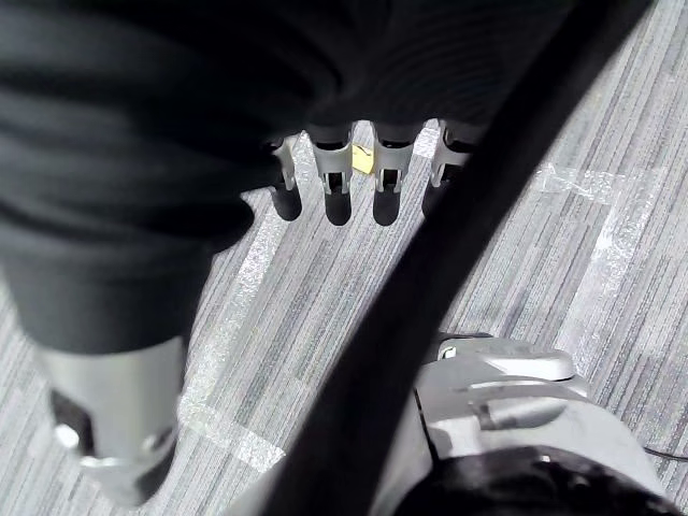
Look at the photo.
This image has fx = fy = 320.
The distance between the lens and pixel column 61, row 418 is 6.5 centimeters.
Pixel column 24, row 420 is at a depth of 73.7 centimeters.
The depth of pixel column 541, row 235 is 55.7 centimeters.
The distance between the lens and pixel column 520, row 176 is 6.7 centimeters.
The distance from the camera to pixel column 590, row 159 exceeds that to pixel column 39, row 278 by 49.8 centimeters.
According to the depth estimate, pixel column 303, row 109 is 6.1 centimeters from the camera.
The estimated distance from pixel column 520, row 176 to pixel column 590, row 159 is 65.1 centimeters.
